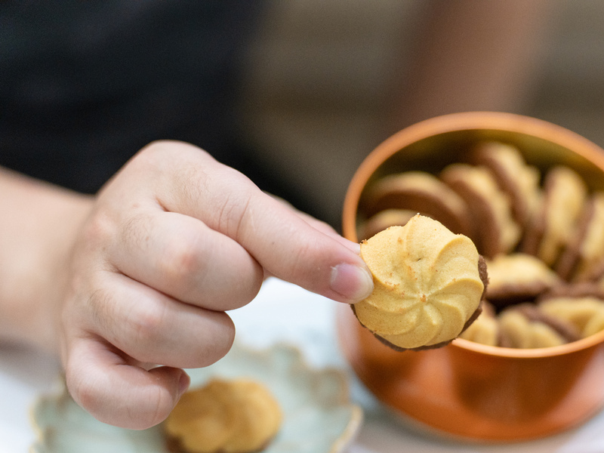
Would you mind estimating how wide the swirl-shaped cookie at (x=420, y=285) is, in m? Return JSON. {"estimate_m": 0.04}
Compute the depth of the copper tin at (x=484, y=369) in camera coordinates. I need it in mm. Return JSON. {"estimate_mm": 373}
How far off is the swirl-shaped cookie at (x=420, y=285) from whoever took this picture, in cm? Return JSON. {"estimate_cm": 31}
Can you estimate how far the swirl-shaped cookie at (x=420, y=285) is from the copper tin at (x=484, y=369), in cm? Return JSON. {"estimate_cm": 7}
